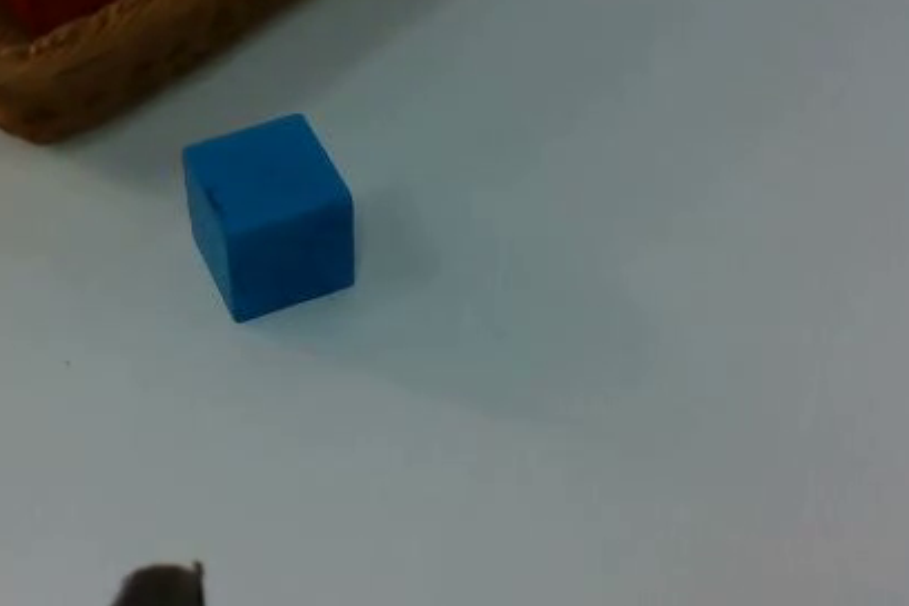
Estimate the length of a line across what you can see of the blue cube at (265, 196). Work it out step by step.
Real size ≈ 6.7 cm
Endpoints: (243, 130), (301, 301)
Apparent size = √((301 - 243)² + (301 - 130)²) = 181 px
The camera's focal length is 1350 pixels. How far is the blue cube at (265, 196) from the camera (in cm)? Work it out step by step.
Depth = focal length × real size / apparent size = 1350 × 6.7 / 181 = 50.0 cm
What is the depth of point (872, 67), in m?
0.577
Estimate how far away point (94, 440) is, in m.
0.476
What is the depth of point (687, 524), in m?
0.439
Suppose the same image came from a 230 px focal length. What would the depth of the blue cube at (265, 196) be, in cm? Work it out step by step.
Depth = focal length × real size / apparent size = 230 × 6.7 / 181 = 8.5 cm
